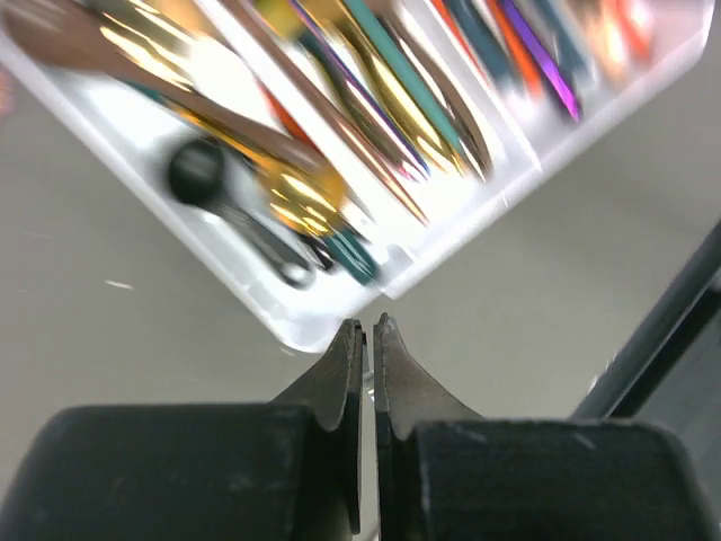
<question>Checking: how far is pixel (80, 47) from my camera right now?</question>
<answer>0.200 meters</answer>
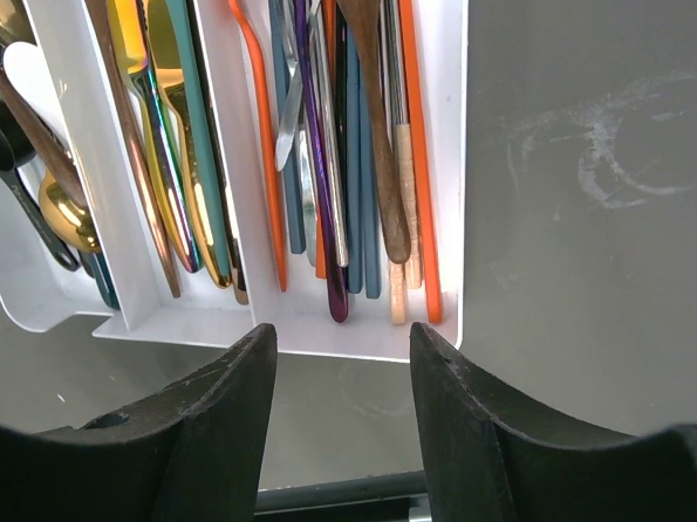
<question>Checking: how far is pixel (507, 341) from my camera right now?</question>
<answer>0.240 meters</answer>
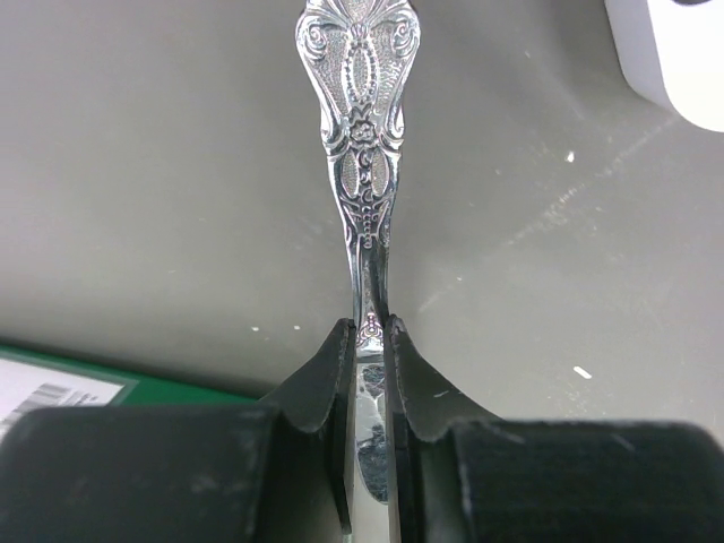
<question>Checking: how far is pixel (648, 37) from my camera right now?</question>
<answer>0.098 meters</answer>
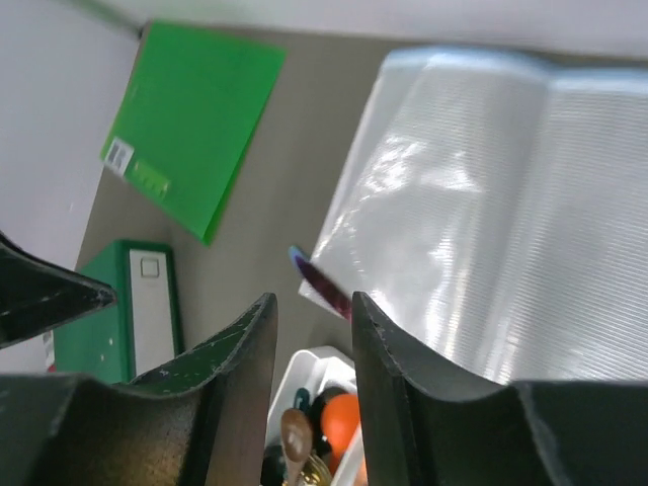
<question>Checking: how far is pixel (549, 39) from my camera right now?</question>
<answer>0.276 meters</answer>
